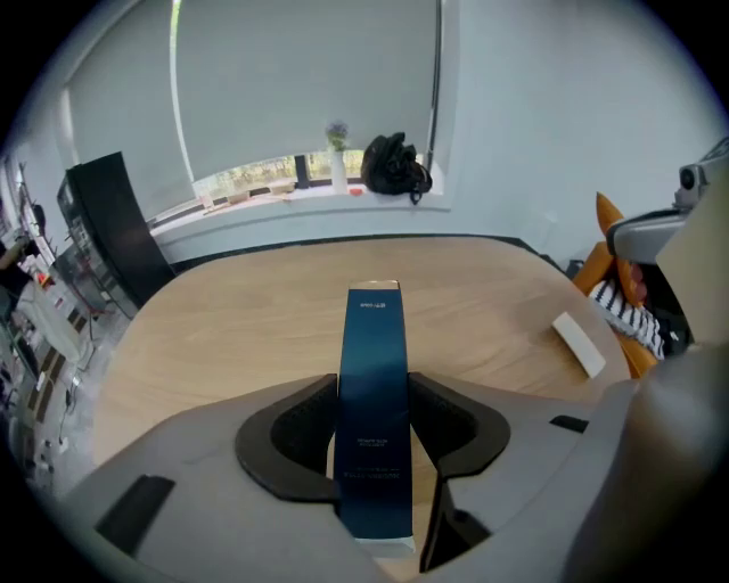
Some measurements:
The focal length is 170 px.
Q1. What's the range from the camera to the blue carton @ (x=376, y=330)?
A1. 118 mm.

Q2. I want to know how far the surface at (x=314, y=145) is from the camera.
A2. 860 mm.

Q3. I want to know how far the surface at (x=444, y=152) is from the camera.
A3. 870 mm.

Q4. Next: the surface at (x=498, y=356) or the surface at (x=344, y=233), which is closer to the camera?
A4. The surface at (x=498, y=356).

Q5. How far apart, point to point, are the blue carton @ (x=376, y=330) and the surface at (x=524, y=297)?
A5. 282 mm.

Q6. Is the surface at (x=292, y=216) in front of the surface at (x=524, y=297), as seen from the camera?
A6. No.

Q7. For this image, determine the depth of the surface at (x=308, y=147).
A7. 861 mm.

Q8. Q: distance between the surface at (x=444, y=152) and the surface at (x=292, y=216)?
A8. 1054 mm.

